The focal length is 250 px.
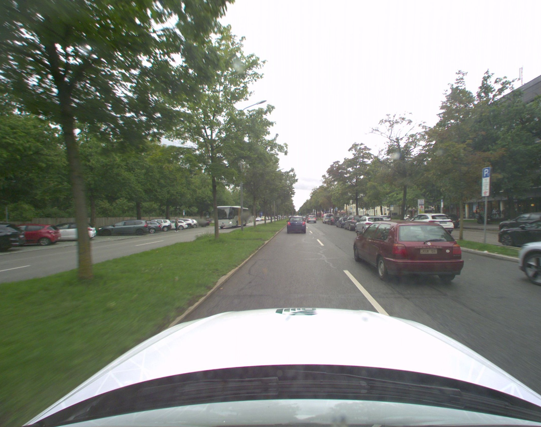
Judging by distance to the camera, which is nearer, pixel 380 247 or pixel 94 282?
pixel 94 282

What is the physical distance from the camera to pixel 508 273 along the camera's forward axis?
590cm

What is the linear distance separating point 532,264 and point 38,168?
29.9 meters

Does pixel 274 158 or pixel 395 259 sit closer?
pixel 395 259

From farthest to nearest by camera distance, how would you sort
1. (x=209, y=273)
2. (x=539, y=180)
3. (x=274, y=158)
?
(x=539, y=180) > (x=274, y=158) > (x=209, y=273)

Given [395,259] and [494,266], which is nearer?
[395,259]

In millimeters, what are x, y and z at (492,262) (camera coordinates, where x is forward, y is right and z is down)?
(7332, 7196, 1567)

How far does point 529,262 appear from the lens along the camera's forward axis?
5093 mm

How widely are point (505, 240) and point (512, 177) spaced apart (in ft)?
60.8

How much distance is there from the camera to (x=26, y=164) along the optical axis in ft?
63.9

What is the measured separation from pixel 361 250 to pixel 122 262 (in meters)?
7.86

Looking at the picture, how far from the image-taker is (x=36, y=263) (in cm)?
1026

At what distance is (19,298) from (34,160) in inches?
846

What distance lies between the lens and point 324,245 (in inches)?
496

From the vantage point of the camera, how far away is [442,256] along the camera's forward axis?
4381mm

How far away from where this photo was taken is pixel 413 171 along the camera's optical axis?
660 inches

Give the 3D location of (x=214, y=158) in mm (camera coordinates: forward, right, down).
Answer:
(13108, -2837, -2806)

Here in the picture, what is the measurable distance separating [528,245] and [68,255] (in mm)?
17097

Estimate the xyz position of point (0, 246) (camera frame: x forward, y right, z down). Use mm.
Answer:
(15246, -14941, 1836)

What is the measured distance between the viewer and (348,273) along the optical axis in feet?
20.2

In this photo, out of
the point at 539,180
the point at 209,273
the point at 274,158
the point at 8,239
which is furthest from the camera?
the point at 539,180

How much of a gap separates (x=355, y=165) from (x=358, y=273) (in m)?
28.2

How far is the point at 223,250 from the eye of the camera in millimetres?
9847
